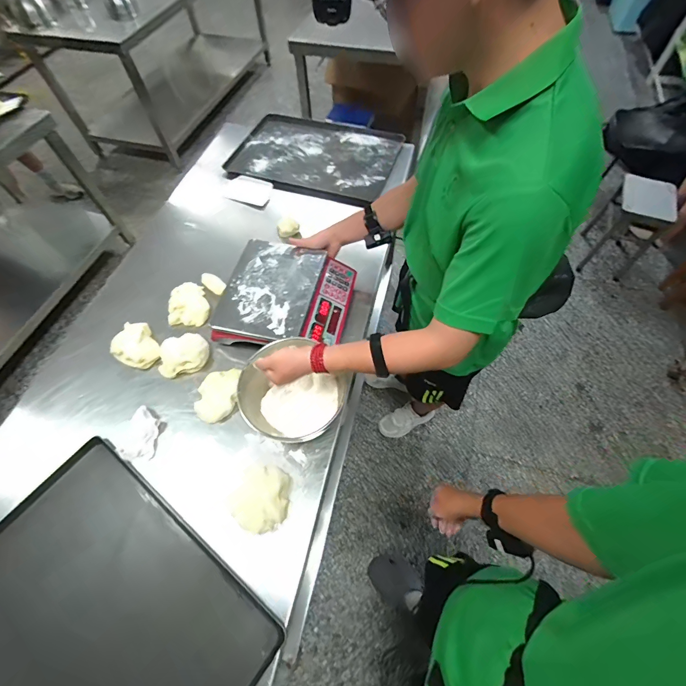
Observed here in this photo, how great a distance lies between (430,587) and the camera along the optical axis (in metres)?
0.816

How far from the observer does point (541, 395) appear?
1.572 m

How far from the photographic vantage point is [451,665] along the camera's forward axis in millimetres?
464

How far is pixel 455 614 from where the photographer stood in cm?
52.9

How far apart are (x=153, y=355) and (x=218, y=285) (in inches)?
10.12

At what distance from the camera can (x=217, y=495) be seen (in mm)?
732

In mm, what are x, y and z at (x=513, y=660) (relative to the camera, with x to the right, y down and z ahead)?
(193, 359, 392)

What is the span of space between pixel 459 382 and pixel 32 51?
8.950 ft

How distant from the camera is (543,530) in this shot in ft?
1.527

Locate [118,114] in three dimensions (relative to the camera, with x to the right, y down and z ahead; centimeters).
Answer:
(-136.3, -139.1, 210.9)

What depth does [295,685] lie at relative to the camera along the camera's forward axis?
1115 millimetres

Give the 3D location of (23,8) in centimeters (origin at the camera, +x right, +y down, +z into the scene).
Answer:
(-160.4, -168.3, 174.3)

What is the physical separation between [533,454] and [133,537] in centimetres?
143.0

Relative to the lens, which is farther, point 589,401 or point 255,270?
point 589,401

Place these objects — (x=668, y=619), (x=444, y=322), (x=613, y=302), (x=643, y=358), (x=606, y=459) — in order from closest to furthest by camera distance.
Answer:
1. (x=668, y=619)
2. (x=444, y=322)
3. (x=606, y=459)
4. (x=643, y=358)
5. (x=613, y=302)

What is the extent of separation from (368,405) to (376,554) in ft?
1.906

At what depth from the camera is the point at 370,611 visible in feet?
4.018

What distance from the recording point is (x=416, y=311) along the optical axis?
0.850m

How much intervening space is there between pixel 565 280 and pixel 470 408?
0.919 m

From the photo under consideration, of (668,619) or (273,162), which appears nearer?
(668,619)

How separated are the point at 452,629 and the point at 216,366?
706mm

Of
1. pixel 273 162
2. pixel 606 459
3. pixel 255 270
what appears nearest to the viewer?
pixel 255 270

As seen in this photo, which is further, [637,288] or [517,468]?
[637,288]
